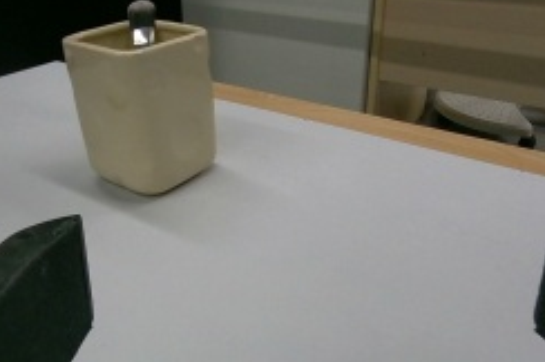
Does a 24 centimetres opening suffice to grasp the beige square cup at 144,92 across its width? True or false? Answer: true
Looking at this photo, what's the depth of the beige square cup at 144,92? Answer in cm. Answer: 30.7 centimetres
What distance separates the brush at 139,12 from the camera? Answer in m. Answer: 0.349 metres
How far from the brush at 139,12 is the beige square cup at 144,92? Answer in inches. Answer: 3.2 inches
